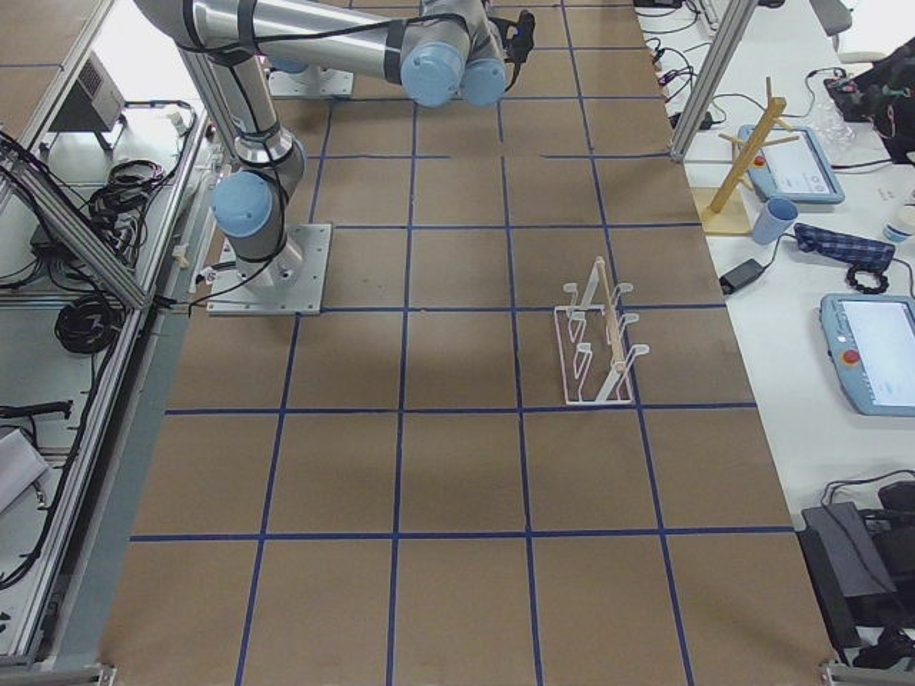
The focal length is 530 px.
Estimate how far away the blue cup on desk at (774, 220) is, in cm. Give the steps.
Physical span ≈ 12.2 cm
Opposite edges: (763, 243), (786, 197)
Span in pixels = √((786 - 763)² + (243 - 197)²) = 51 px
Distance = focal length · physical span / span in pixels = 530 · 12.2 / 51 = 126.8 cm
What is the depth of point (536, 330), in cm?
114.8
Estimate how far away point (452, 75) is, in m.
0.674
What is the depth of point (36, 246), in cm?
201.4
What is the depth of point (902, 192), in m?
1.446
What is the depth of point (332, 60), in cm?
70.4
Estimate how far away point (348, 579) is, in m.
0.911
